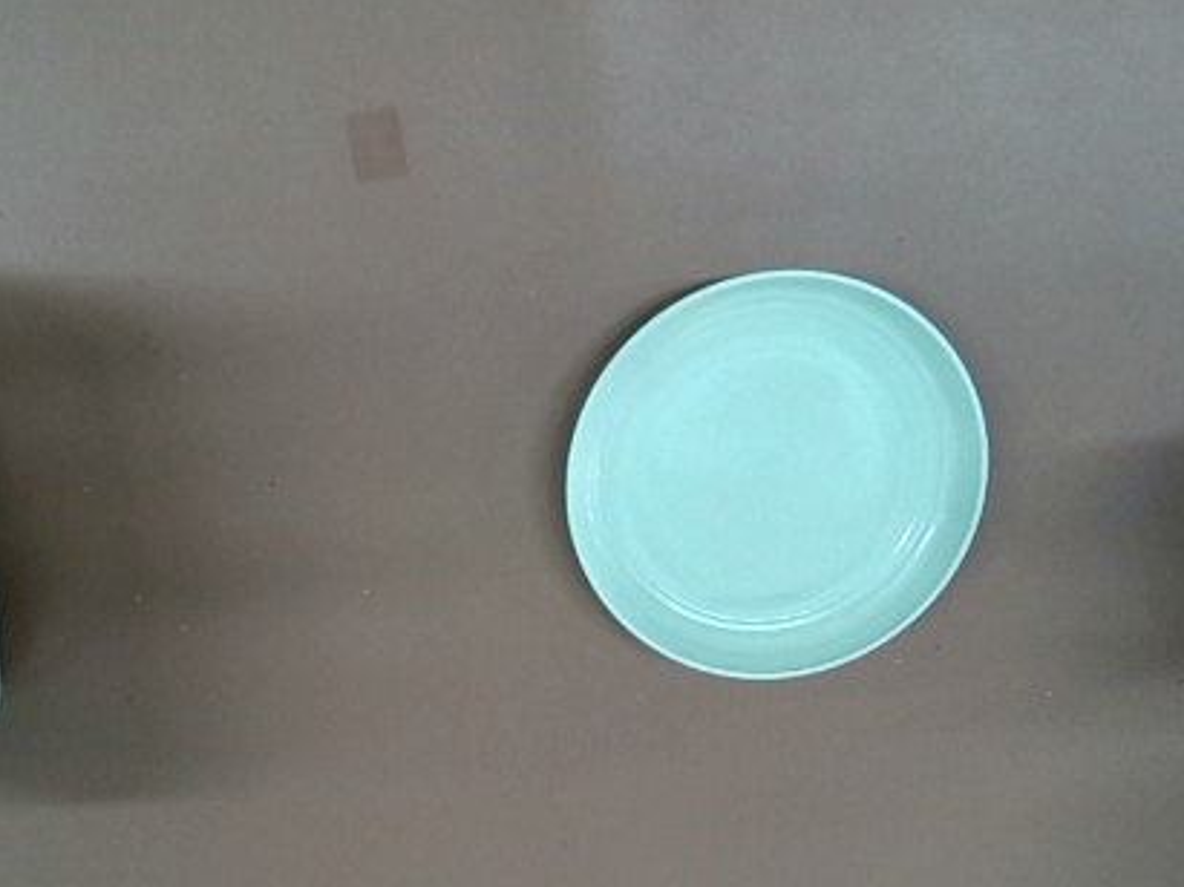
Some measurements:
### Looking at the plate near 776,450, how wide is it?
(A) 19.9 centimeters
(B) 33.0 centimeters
(A)

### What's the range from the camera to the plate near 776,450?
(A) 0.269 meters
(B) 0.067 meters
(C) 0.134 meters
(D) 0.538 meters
(D)

